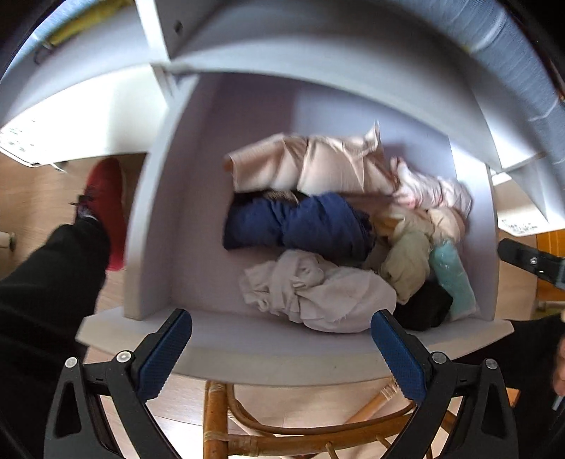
| camera depth of the point at (x=154, y=176) | 17.5 centimetres |
| d_depth(the point at (x=459, y=315), the point at (x=315, y=335)) | 4.1 centimetres |
| depth to the point at (x=167, y=333) | 8.3 centimetres |
| the point at (x=404, y=90) to the point at (x=364, y=346) straight line | 26.6 centimetres |
